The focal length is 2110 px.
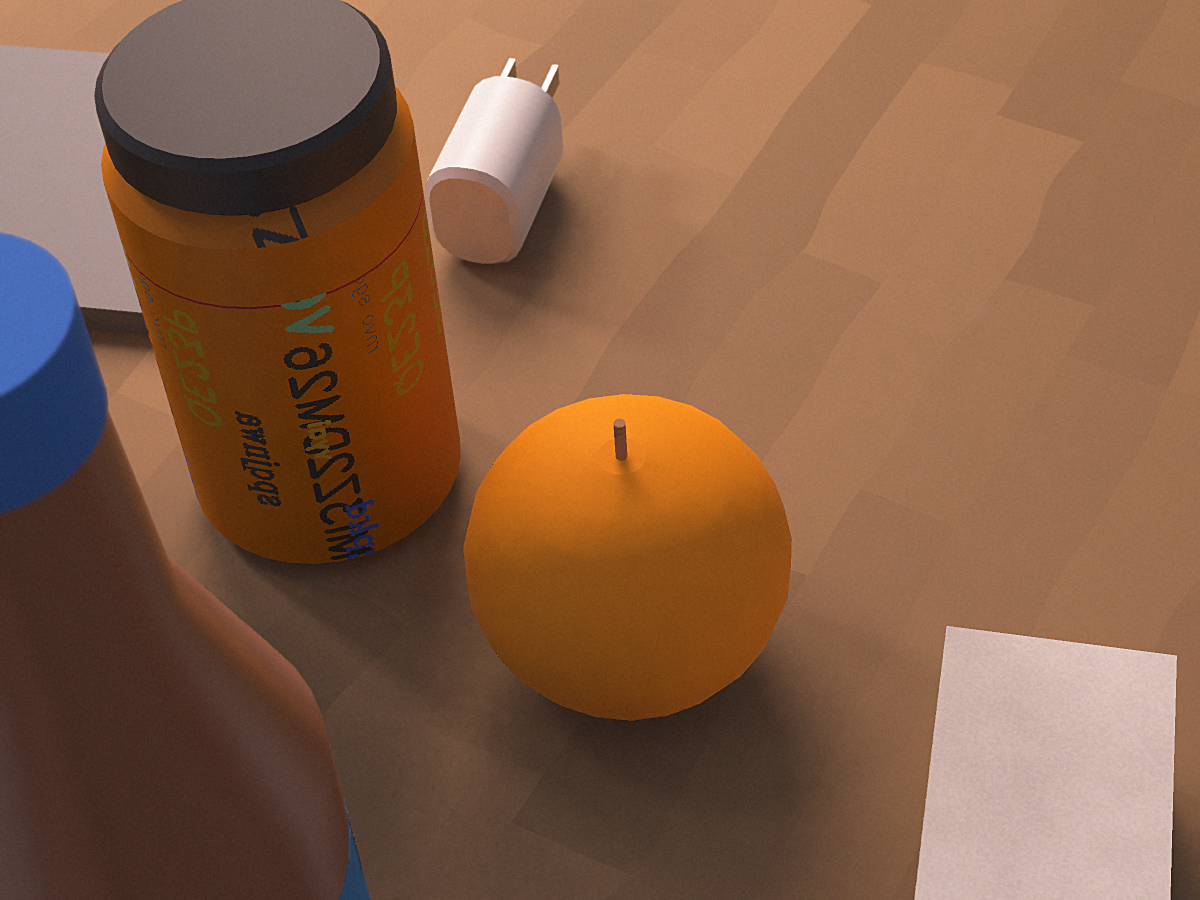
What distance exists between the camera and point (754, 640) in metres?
0.45

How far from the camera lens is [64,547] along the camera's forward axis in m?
0.25

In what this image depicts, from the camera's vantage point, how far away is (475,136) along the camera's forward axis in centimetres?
55.9

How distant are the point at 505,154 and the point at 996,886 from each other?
249 mm

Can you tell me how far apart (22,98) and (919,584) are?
0.31 m

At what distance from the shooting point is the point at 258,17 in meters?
0.44

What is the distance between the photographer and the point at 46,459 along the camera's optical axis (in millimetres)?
237

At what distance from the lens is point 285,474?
47.6cm

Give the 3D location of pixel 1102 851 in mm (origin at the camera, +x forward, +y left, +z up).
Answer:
(397, -95, -76)

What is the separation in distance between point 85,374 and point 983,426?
0.33 meters

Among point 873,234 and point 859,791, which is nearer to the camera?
point 859,791

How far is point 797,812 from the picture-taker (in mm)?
455

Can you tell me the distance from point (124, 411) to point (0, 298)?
31.2 cm

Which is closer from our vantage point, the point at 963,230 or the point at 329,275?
the point at 329,275

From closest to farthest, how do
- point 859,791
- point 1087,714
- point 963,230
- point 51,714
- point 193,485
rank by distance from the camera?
point 51,714
point 1087,714
point 859,791
point 193,485
point 963,230

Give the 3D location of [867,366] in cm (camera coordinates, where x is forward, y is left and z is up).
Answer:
(54.2, -6.9, 2.2)

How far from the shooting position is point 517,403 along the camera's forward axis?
54.0 cm
